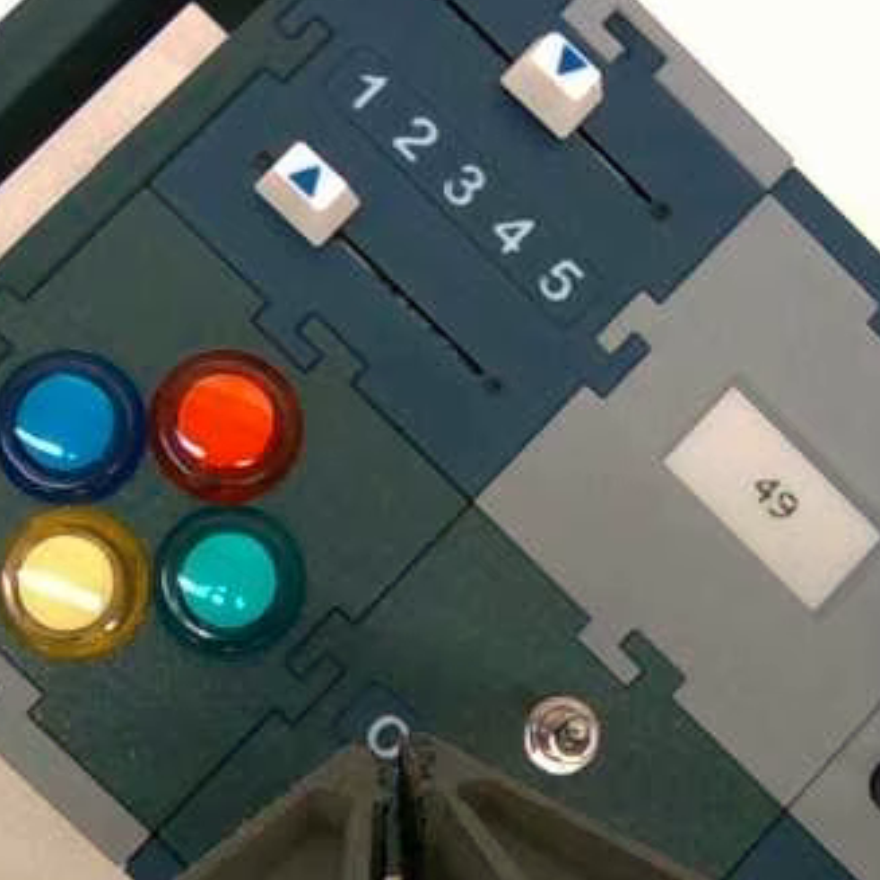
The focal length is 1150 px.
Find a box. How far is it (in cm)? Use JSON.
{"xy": [453, 555], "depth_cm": 26.0}
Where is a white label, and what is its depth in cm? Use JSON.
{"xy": [773, 499], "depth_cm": 26.7}
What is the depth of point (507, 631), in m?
0.260
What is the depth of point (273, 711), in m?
0.255
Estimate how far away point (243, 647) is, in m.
0.253
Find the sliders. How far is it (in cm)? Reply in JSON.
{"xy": [310, 192], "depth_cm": 24.4}
